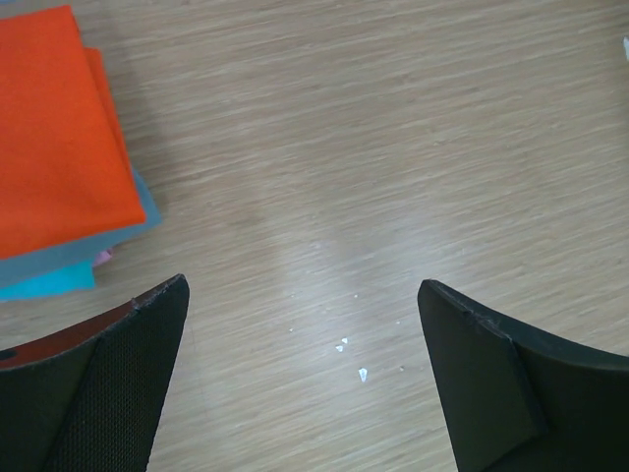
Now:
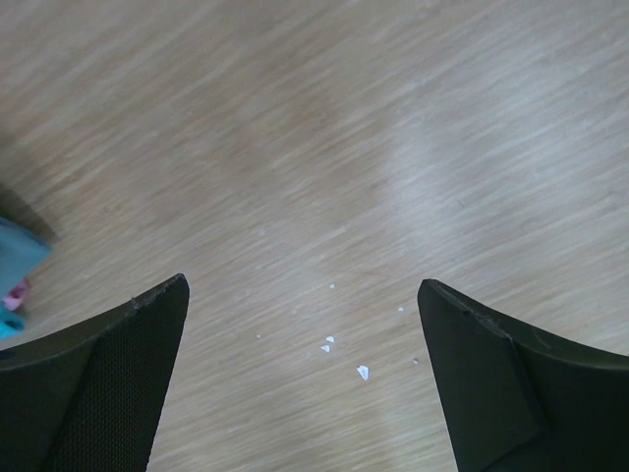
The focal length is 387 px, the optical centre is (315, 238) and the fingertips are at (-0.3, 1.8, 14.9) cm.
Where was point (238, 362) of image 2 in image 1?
[267, 352]
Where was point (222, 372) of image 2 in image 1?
[250, 360]
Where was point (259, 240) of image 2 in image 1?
[315, 251]
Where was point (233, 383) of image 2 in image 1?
[256, 372]
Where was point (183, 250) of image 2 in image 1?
[257, 247]
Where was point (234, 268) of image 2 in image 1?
[290, 269]
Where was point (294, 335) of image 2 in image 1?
[318, 333]
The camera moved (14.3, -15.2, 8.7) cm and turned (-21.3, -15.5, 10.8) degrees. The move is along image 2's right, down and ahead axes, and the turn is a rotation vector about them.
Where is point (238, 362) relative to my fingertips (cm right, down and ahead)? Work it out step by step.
In image 1: (267, 352)
Lens distortion: small
Corrected for the turn = (267, 352) rotated by (21.3, 15.5, -10.8) degrees = (381, 202)
Disparity in y = 202 - 362 = -160 px
Pixels from centre = 202 - 238 = -36 px
Depth = (focal length * move down - pixels from centre * move ahead) / disparity = (387 * (-15.2) - (-36) * 8.7) / (-160) = (-5882.4 - (-313.2)) / (-160) = -5569.2 / (-160) = 34.8 cm
Right of the camera = (x - centre x) * depth / focal length = (238 - 315) * 34.8 / 387 = -6.9 cm
Down from the camera = (y - centre y) * depth / focal length = (362 - 238) * 34.8 / 387 = 11.2 cm
Offset = (right, down, depth) - fingertips = (-6.9, 11.2, 34.8) - (-0.3, 1.8, 14.9) = (-6.6, 9.4, 19.9) cm
Would the fingertips close on that exact spot? no
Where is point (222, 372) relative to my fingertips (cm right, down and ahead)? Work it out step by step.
In image 1: (250, 360)
Lens distortion: small
Corrected for the turn = (250, 360) rotated by (21.3, 15.5, -10.8) degrees = (366, 212)
Disparity in y = 212 - 372 = -160 px
Pixels from centre = 212 - 238 = -26 px
Depth = (focal length * move down - pixels from centre * move ahead) / disparity = (387 * (-15.2) - (-26) * 8.7) / (-160) = (-5882.4 - (-226.2)) / (-160) = -5656.2 / (-160) = 35.4 cm
Right of the camera = (x - centre x) * depth / focal length = (222 - 315) * 35.4 / 387 = -8.5 cm
Down from the camera = (y - centre y) * depth / focal length = (372 - 238) * 35.4 / 387 = 12.3 cm
Offset = (right, down, depth) - fingertips = (-8.5, 12.3, 35.4) - (-0.3, 1.8, 14.9) = (-8.2, 10.5, 20.5) cm
Would the fingertips close on that exact spot? no
